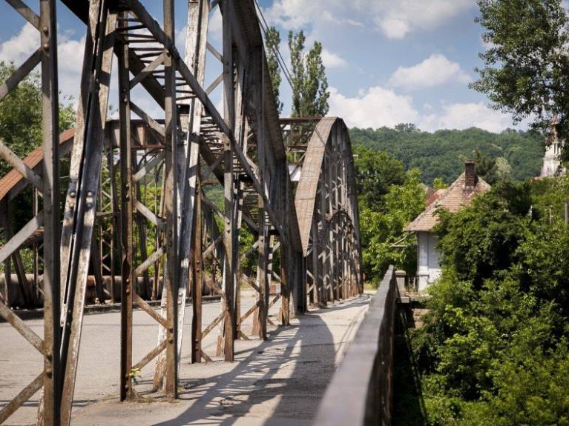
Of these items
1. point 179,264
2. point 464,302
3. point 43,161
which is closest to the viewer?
point 43,161

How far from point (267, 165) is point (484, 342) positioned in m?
10.4

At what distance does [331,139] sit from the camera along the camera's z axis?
31.9m

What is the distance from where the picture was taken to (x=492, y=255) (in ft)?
88.3

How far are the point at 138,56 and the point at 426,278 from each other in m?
38.3

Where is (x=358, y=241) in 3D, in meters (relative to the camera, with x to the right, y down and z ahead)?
(3.73, 1.45, 39.74)

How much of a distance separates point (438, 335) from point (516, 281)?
3.22 meters

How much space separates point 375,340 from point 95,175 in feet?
13.3

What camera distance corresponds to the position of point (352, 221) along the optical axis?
37.8m

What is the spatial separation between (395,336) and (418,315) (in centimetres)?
333

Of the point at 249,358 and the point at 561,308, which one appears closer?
the point at 249,358

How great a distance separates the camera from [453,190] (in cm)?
4727

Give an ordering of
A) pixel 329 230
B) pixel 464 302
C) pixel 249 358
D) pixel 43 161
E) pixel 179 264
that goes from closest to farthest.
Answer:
pixel 43 161 → pixel 179 264 → pixel 249 358 → pixel 464 302 → pixel 329 230

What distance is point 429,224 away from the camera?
45450mm

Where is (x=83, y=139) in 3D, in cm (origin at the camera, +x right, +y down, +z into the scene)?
(-166, -61, 651)

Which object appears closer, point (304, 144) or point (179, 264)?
point (179, 264)

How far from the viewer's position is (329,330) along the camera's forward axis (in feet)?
62.4

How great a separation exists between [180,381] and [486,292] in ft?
58.7

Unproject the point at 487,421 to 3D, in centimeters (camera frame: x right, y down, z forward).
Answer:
(548, 564, 2142)

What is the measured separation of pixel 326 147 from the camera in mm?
31025

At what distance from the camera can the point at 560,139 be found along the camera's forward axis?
2340cm

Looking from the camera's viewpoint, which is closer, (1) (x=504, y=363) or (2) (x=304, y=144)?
(1) (x=504, y=363)

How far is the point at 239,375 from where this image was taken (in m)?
10.9
